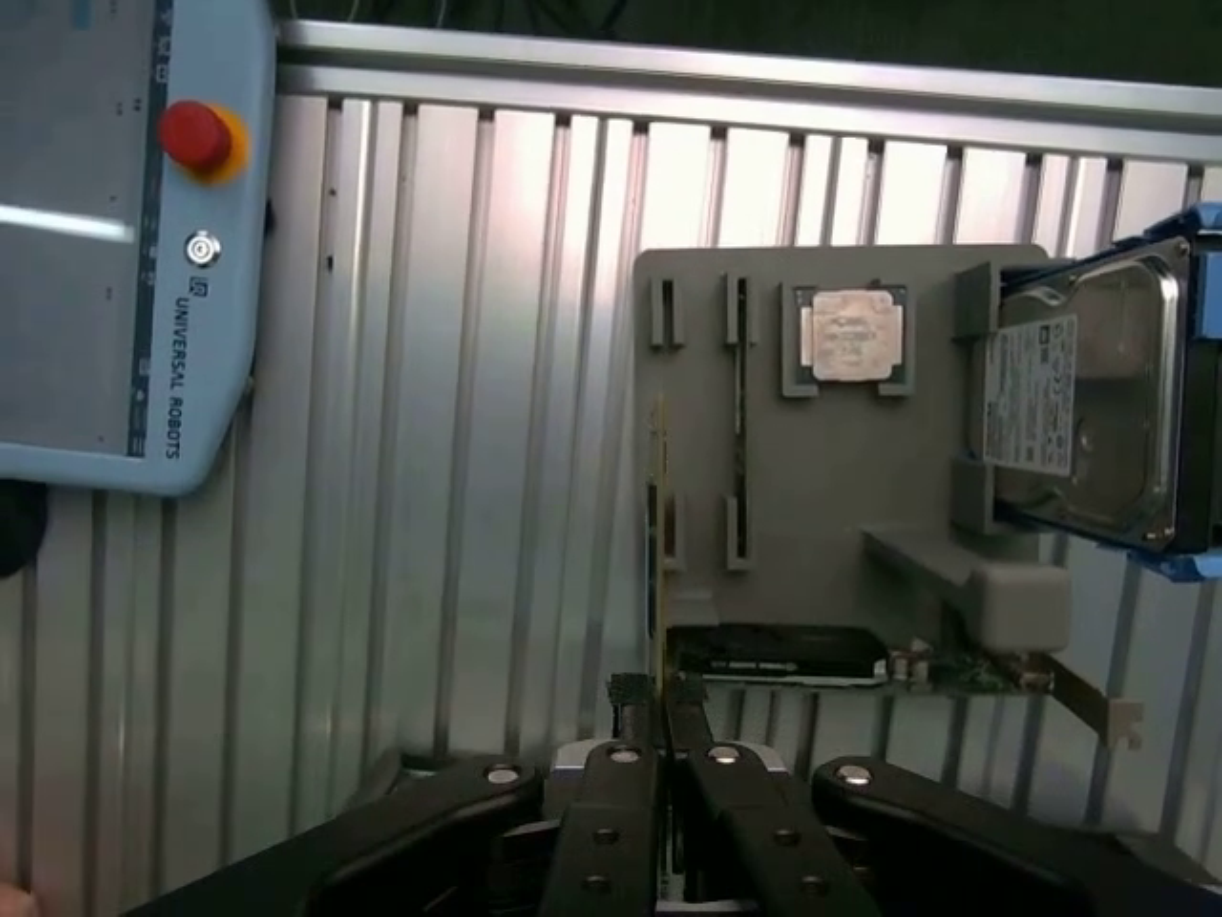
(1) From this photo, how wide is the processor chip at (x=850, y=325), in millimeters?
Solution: My estimate is 48 mm.
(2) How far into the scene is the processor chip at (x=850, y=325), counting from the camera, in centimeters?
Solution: That's 36.5 cm.
